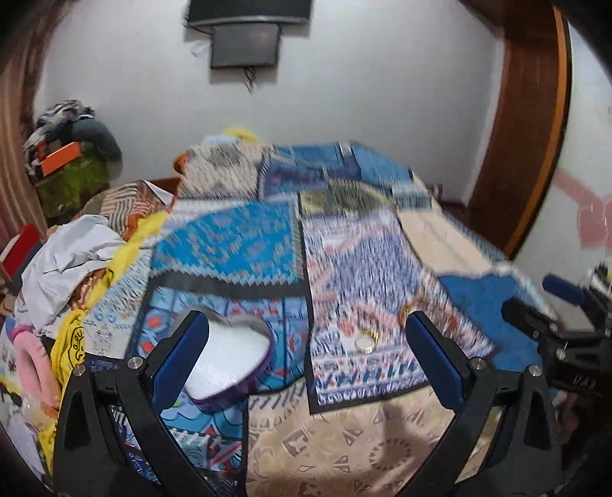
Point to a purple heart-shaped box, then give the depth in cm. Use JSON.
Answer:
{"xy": [230, 356], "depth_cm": 18.1}

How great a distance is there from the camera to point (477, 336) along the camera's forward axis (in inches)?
6.78

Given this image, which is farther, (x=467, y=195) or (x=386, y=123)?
(x=467, y=195)

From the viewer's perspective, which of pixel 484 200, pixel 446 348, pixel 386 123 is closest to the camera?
pixel 446 348

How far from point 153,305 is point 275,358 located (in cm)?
15.6

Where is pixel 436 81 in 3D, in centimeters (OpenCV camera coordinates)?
(96.3, -123.0, 122.9)

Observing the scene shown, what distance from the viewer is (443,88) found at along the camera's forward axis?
4.154ft

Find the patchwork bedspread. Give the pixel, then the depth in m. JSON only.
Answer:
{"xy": [344, 440], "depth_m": 0.118}

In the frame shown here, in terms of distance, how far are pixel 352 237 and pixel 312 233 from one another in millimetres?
64

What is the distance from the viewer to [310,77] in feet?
3.83

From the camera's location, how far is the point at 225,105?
1189mm

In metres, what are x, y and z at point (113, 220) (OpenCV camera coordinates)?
(-0.763, -0.104, 0.690)

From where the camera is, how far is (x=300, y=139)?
56.11 inches

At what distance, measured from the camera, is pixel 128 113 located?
1.02 meters

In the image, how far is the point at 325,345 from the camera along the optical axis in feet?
0.62

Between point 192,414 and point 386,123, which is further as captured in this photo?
point 386,123

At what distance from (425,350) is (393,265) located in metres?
0.19

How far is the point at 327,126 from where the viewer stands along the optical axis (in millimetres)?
1397

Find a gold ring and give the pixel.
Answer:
(367,338)

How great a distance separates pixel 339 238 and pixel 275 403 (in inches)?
10.24
